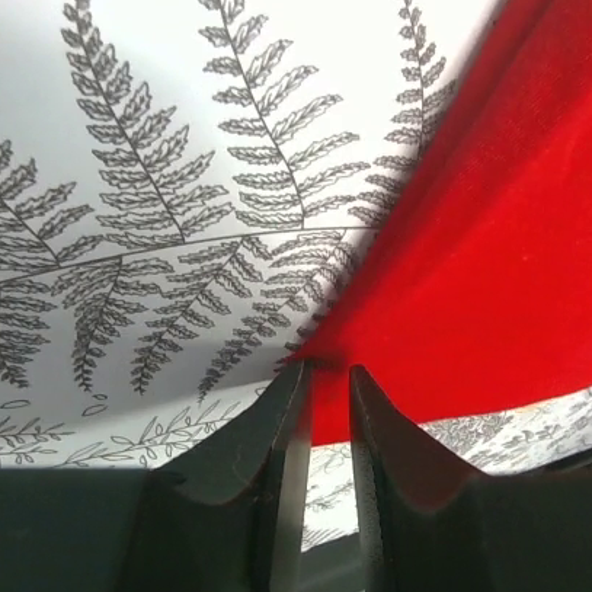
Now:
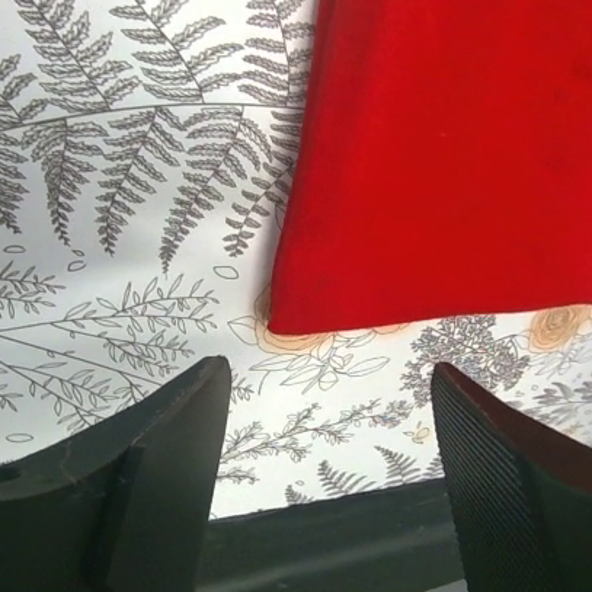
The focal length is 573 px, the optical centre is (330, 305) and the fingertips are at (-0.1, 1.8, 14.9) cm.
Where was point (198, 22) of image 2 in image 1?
[328, 138]
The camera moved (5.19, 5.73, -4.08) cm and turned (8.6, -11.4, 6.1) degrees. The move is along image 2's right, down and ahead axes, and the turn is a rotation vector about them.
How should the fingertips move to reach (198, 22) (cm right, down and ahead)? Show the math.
In image 1: (328, 138)
Lens distortion: small
Corrected for the turn = (328, 138) rotated by (-8.6, 11.4, -6.1) degrees = (429, 221)
Parallax in x = 429 - 198 = 231 px
Pixels from centre = 429 - 330 = 99 px
Depth = (focal length * move right - pixels from centre * move ahead) / parallax = (573 * 5.19 - 99 * (-4.08)) / 231 = (2973.87 - (-403.92)) / 231 = 3377.79 / 231 = 14.6 cm
Right of the camera = (x - centre x) * depth / focal length = (198 - 330) * 14.6 / 573 = -3.4 cm
Down from the camera = (y - centre y) * depth / focal length = (22 - 305) * 14.6 / 573 = -7.2 cm
From the fingertips = (right, down, depth) - fingertips = (-3.4, -7.2, 14.6) - (-0.1, 1.8, 14.9) = (-3.3, -9.0, -0.3) cm
Between the fingers? no
